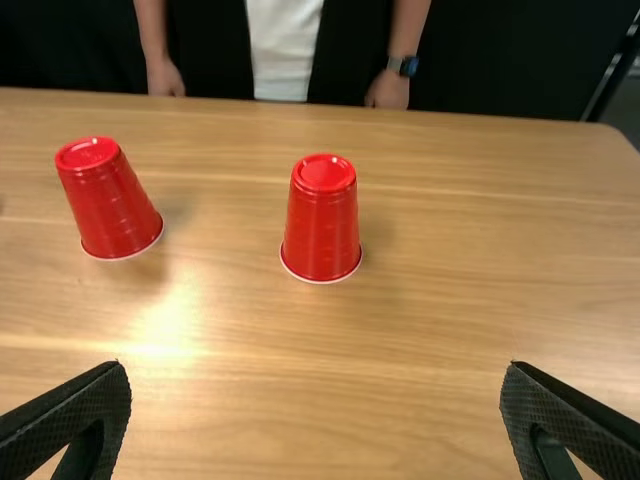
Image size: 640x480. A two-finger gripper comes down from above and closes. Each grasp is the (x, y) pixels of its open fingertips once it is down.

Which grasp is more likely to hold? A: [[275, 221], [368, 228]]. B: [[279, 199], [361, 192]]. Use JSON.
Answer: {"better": "B", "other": "slips"}

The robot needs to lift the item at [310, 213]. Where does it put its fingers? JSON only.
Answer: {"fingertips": [[278, 201], [366, 205]]}

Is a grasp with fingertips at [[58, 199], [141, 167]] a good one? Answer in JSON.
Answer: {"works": true}

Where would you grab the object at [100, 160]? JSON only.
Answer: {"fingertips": [[55, 196], [142, 168]]}

